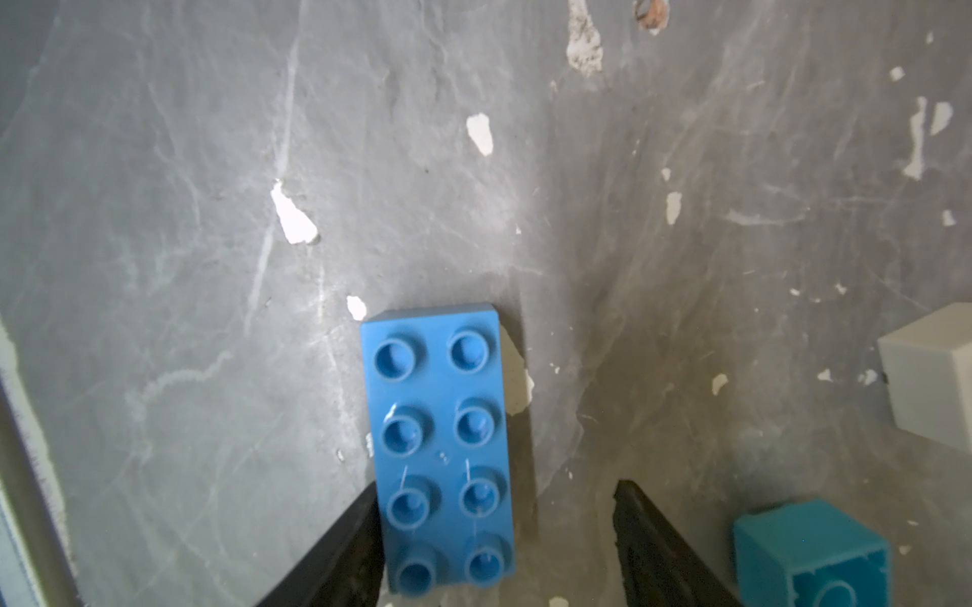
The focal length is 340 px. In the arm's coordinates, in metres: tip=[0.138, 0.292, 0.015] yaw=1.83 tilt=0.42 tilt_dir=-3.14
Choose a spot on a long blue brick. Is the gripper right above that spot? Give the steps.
Long blue brick: pixel (439, 446)
Going straight down, the gripper lands at: (498, 499)
Offset right in the image: about -0.016 m
Offset up in the image: about 0.019 m
Image right, in the arm's axes = (cos(yaw), sin(yaw)) = (cos(1.83), sin(1.83)) = (-0.256, 0.967)
Image up, in the arm's axes = (-sin(yaw), cos(yaw)) = (-0.967, -0.256)
Move = offset right * image right + offset up * image up = -0.016 * (-0.256, 0.967) + 0.019 * (-0.967, -0.256) = (-0.014, -0.020) m
Goal = tip + move = (0.138, 0.292) + (-0.014, -0.020) = (0.124, 0.272) m
Length of the move = sqrt((-0.014)^2 + (-0.020)^2) = 0.024 m
Lined up (within 0.02 m)? 0.024 >= 0.02, so no
